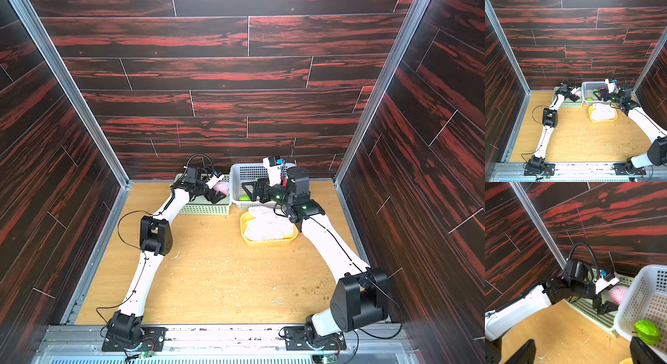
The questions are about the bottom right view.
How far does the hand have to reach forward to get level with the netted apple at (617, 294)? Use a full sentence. Moving straight along its axis, the tool tip reaches the level of the netted apple at (617, 294) after 0.290 m.
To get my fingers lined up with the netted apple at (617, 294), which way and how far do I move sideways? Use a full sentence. The horizontal offset in the image from the tool tip to the netted apple at (617, 294) is 0.135 m right.
